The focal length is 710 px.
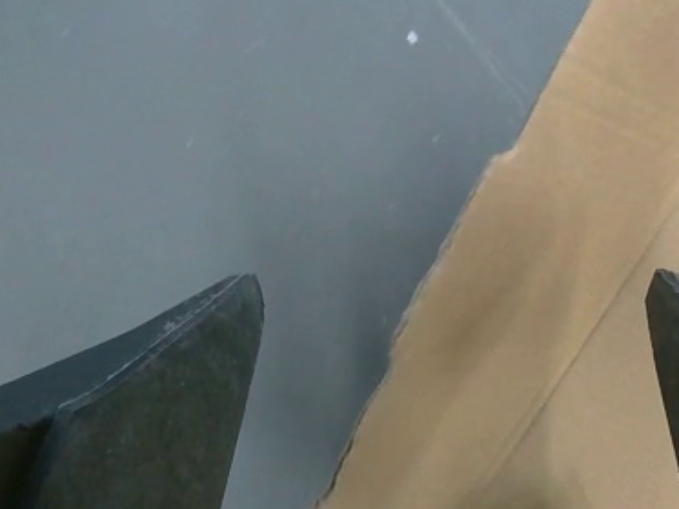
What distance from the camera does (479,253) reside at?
0.18m

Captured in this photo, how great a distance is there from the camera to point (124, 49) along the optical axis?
0.932 ft

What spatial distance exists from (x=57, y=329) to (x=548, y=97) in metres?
0.17

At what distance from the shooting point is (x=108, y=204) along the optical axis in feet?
0.85

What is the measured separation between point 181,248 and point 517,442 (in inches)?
5.14

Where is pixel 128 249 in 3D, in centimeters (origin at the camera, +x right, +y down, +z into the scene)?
(-7.1, -0.2, 25.5)

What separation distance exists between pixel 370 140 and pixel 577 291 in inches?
4.73

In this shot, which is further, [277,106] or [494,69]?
[494,69]

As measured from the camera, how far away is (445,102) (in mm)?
296

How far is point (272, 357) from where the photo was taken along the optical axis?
0.25 metres

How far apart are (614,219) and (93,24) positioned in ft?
0.70

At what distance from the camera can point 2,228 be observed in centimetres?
25.2

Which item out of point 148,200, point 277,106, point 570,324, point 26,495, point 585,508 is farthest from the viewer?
point 277,106

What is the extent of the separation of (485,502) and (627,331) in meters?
0.07

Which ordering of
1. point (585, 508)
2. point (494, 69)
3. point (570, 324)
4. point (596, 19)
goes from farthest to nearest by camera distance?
point (494, 69)
point (585, 508)
point (570, 324)
point (596, 19)

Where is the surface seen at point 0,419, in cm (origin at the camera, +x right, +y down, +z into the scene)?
(-3.6, 1.7, 8.3)

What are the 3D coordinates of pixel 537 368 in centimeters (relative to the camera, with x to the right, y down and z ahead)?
(5.8, 3.3, 20.4)

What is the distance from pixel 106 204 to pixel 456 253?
0.449ft

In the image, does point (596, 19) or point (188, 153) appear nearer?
point (596, 19)

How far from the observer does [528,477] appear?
221 millimetres

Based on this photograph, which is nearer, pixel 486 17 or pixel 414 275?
pixel 414 275

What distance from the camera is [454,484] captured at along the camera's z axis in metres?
0.22

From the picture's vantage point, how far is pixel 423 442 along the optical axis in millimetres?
207
